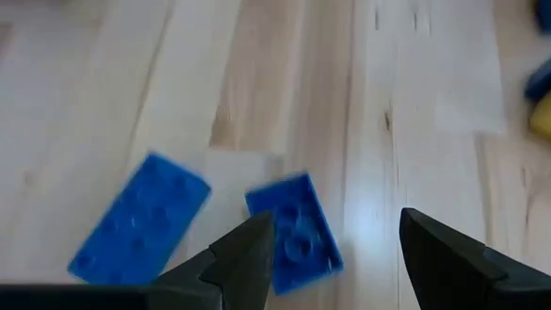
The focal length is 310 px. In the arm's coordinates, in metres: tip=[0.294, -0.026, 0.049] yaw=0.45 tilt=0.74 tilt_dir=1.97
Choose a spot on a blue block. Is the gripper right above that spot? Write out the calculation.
Blue block: at (126, 250)
Spot straight below the gripper: (325, 238)
Offset right in the image ≈ -0.088 m
Offset up in the image ≈ -0.006 m
Image right, in the arm's axes = (cos(yaw), sin(yaw)) = (cos(0.45), sin(0.45)) = (0.900, 0.435)
Image up, in the arm's axes = (-sin(yaw), cos(yaw)) = (-0.435, 0.900)
Move = offset right · image right + offset up · image up = -0.088 · (0.900, 0.435) + (-0.006) · (-0.435, 0.900) = (-0.077, -0.044) m
Goal = tip + move = (0.294, -0.026) + (-0.077, -0.044) = (0.217, -0.070) m
Distance to move = √((-0.077)² + (-0.044)²) = 0.089 m
Lined up (within 0.02 m)? 0.089 ≥ 0.02, so no
